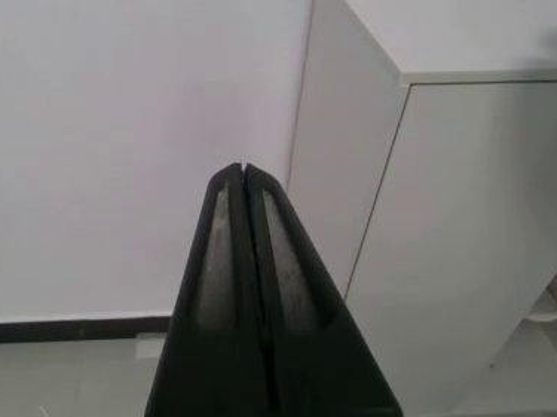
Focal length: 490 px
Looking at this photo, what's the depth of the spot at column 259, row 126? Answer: roughly 67.2 cm
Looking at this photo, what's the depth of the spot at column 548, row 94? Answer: roughly 39.8 cm
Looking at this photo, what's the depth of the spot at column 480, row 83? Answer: roughly 37.8 cm
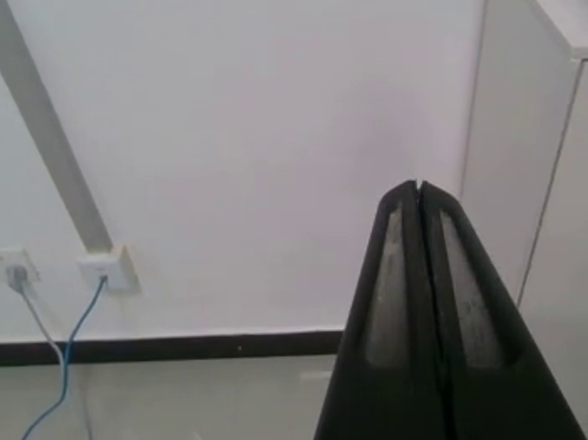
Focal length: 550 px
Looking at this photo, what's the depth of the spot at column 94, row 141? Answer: roughly 73.0 cm
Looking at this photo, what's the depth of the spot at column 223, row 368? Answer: roughly 99.2 cm
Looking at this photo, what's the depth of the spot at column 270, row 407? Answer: roughly 93.9 cm
